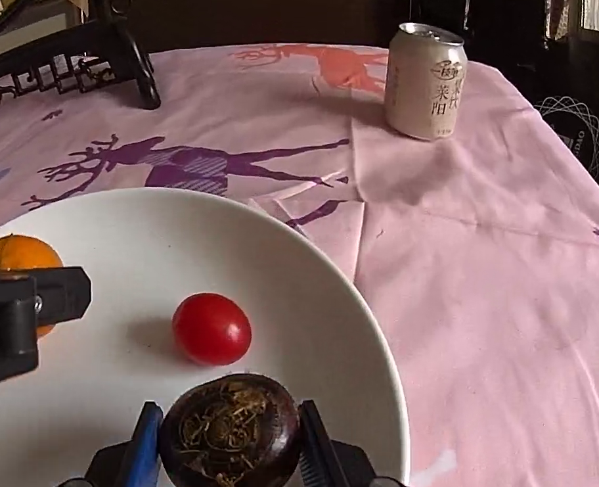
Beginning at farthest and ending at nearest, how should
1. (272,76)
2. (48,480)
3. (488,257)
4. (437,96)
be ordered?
1. (272,76)
2. (437,96)
3. (488,257)
4. (48,480)

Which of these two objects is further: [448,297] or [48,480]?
[448,297]

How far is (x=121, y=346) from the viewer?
0.169 meters

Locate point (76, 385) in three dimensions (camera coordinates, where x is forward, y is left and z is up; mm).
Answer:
(153, 99, -62)

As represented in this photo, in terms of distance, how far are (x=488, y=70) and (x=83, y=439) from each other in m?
0.588

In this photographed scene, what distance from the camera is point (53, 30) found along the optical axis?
896 millimetres

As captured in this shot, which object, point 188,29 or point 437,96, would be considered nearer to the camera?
point 437,96

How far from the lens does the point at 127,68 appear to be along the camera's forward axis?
403 millimetres

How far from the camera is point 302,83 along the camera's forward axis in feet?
1.315

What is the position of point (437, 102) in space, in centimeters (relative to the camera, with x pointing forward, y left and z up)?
(29.8, -11.2, 11.5)

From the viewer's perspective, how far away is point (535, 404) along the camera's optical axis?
6.20 inches

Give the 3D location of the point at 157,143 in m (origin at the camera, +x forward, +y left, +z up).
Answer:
(0.310, 0.112, 0.085)

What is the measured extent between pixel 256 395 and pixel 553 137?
402mm

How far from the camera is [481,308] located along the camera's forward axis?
196mm

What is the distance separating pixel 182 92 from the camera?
391 mm

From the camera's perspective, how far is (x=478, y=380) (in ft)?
0.550

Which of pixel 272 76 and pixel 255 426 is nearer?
pixel 255 426

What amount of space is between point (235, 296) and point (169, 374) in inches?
1.88

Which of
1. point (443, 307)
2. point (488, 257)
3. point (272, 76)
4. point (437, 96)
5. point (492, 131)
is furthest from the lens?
point (272, 76)

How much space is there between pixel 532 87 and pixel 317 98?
2135 mm

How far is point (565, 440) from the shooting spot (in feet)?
0.470

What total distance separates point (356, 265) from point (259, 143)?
0.140m

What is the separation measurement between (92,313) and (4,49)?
1.253 meters
